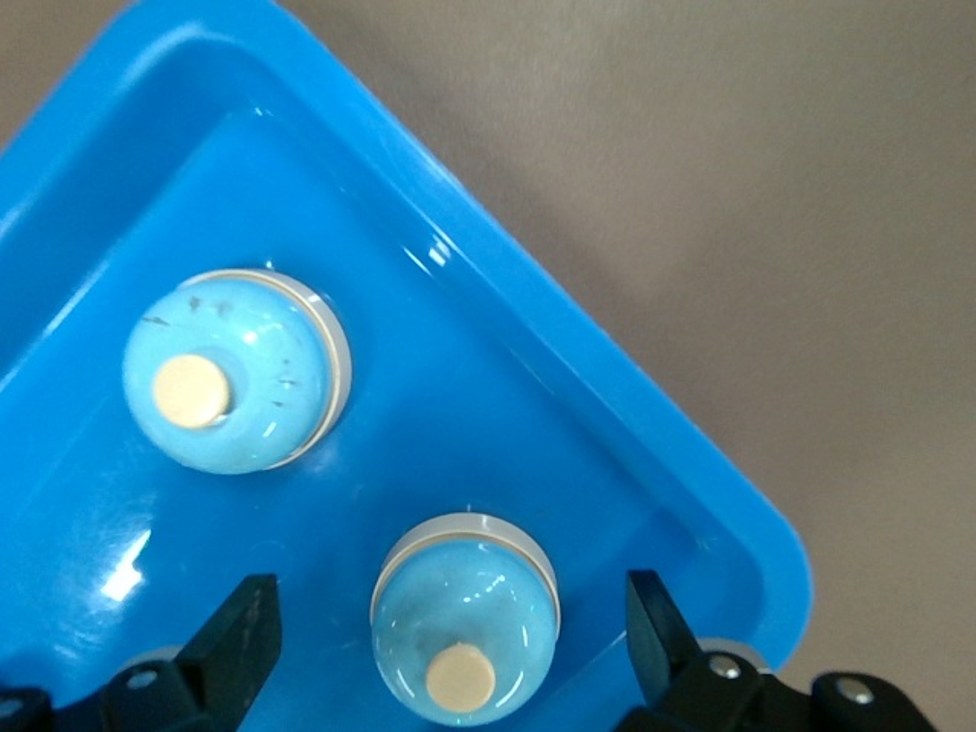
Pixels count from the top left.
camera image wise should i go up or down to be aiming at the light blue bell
It has to go down to point at the light blue bell.
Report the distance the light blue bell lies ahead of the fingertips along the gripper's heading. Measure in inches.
The light blue bell is 0.3 in ahead.
